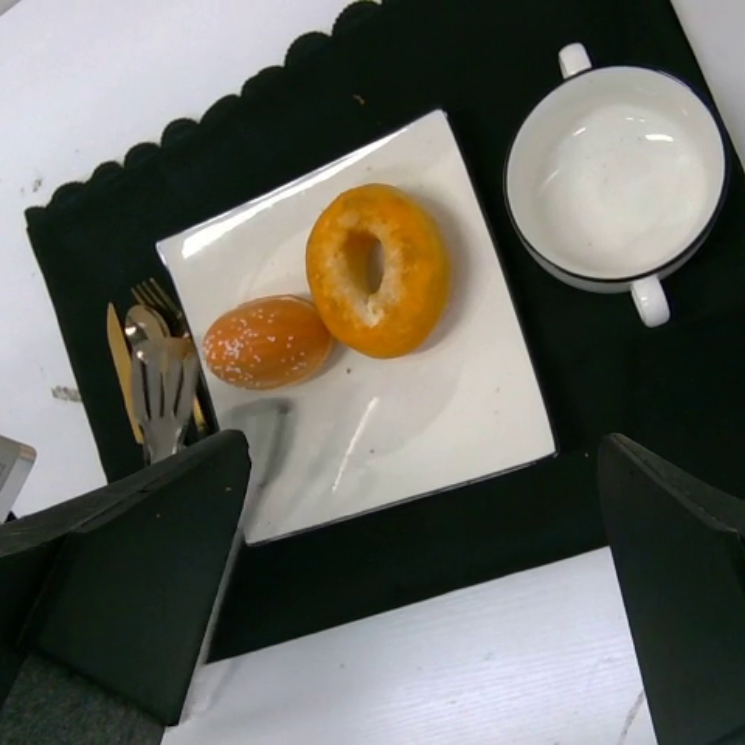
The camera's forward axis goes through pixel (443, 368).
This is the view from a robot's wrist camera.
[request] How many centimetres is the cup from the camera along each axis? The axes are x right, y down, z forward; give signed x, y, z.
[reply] (9.4, -10.6, 32.8)
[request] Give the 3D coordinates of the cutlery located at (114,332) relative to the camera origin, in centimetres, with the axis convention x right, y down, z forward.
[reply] (-24.0, -2.6, 44.0)
